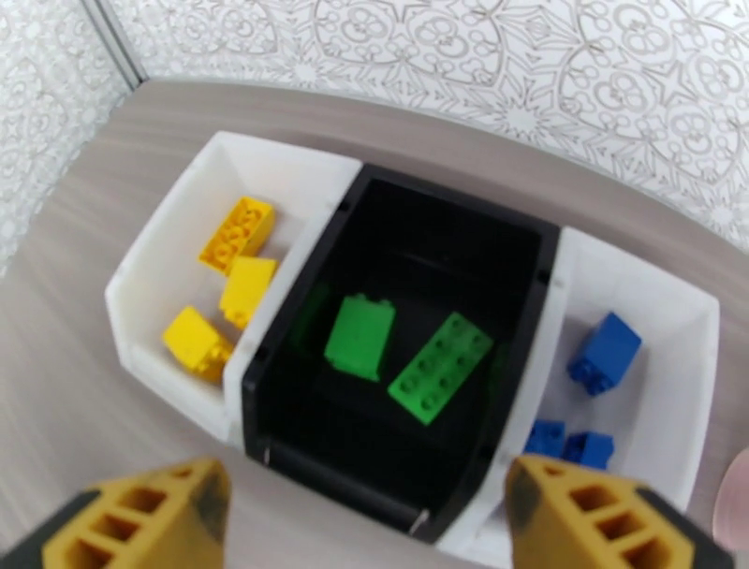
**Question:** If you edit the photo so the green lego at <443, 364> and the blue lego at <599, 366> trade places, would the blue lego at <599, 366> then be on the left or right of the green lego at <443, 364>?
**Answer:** left

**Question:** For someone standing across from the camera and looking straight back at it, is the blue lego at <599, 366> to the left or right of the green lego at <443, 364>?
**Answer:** left

